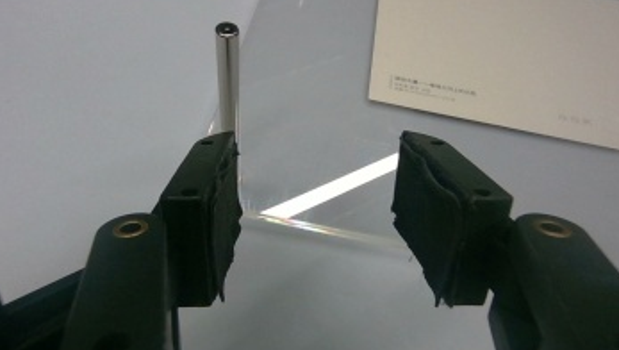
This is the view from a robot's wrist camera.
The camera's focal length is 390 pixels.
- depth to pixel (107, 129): 195 millimetres
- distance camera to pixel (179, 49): 229 millimetres
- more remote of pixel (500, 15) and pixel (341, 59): pixel (500, 15)
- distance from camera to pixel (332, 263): 181 millimetres
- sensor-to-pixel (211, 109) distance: 210 millimetres
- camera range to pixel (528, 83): 255 millimetres
